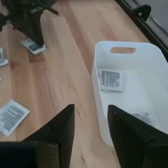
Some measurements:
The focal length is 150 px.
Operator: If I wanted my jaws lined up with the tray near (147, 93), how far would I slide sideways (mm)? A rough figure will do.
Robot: Right by 143 millimeters
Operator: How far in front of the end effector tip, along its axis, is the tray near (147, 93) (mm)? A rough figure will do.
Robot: Roughly 214 millimeters
